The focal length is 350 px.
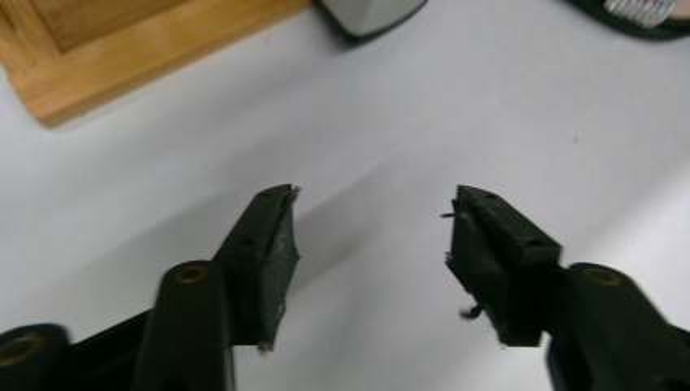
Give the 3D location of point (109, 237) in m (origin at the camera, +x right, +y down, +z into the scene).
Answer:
(-0.094, 0.016, 0.140)

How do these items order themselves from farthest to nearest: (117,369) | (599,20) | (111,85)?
(599,20) → (111,85) → (117,369)

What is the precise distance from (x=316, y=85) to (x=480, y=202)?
105 millimetres

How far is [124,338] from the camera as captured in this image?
0.065 metres

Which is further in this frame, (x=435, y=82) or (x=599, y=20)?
(x=599, y=20)

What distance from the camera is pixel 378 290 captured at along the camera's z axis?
154 mm

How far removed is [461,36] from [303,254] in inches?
5.50

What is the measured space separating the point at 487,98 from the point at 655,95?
108 mm

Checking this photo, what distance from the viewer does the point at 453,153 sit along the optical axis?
0.173 m

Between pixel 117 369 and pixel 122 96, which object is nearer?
pixel 117 369

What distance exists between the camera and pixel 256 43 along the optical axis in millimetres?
165

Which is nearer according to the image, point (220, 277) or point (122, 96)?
point (220, 277)

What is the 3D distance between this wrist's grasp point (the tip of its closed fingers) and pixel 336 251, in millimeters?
46

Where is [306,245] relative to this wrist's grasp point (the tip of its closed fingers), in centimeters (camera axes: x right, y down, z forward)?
(-2.6, 1.4, 3.9)

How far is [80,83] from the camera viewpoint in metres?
0.138

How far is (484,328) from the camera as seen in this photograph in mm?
160

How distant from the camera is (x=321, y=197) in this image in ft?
0.516

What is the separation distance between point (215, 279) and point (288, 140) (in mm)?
100

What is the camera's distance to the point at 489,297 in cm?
8.1

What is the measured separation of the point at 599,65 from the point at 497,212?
17.5cm

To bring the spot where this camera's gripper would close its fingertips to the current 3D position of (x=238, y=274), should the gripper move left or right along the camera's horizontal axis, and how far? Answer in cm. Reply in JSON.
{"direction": "left", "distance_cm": 3.2}

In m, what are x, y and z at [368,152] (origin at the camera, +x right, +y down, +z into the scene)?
(0.011, -0.020, 0.165)

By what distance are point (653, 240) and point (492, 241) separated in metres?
0.162

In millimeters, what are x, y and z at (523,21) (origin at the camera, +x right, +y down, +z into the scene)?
(99, -97, 195)

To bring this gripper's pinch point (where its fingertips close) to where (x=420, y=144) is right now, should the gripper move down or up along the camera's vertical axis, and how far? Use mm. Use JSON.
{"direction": "up", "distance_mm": 32}

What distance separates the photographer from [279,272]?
0.085 m

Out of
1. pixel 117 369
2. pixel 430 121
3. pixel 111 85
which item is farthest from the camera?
pixel 430 121
